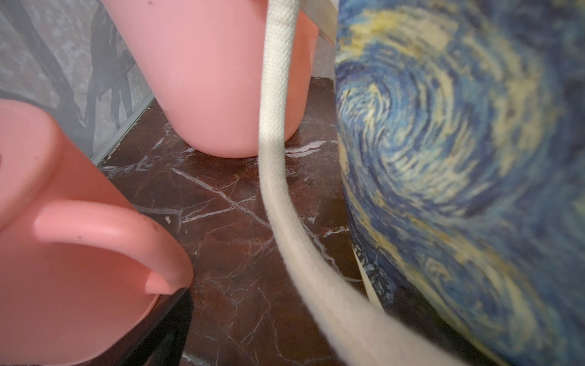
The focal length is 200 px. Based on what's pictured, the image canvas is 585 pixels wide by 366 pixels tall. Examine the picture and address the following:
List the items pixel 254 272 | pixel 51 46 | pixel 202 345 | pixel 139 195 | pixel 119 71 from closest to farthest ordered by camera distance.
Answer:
pixel 202 345 → pixel 254 272 → pixel 139 195 → pixel 51 46 → pixel 119 71

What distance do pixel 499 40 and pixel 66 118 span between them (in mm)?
402

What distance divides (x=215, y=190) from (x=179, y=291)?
138 mm

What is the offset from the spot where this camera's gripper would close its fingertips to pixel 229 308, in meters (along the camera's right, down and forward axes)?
(-0.047, 0.039, 0.059)

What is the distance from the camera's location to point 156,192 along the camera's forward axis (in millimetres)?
212

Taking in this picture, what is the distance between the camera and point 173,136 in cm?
26.2

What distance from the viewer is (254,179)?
0.750ft

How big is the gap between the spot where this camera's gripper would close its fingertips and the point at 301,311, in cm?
7.4

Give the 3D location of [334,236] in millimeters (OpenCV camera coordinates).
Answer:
(41, 49, 192)

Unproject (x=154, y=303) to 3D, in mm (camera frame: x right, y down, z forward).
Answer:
(-101, 84, 150)

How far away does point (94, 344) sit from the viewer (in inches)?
4.85

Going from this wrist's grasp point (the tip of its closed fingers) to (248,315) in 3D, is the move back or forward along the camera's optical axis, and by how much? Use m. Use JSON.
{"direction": "forward", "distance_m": 0.057}

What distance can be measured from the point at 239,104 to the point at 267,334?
169mm

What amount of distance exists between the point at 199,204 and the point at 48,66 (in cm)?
24.9

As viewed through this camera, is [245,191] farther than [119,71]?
No

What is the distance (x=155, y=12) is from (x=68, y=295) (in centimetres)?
14.9

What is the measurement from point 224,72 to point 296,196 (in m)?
0.12

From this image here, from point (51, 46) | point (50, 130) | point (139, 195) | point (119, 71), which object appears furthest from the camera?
point (119, 71)

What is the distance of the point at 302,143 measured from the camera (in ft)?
0.88

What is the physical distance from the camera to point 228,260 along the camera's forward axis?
0.575 feet

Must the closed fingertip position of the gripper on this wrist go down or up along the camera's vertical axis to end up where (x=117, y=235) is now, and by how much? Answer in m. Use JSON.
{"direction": "up", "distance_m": 0.030}

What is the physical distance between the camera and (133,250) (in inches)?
3.34

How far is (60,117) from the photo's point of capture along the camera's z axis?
256mm

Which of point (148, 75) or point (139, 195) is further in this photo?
point (139, 195)

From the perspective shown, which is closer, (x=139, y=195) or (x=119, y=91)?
(x=139, y=195)

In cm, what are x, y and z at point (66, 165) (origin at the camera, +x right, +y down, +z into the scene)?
(-10.0, -0.7, 9.0)

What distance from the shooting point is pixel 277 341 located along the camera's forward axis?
0.472ft
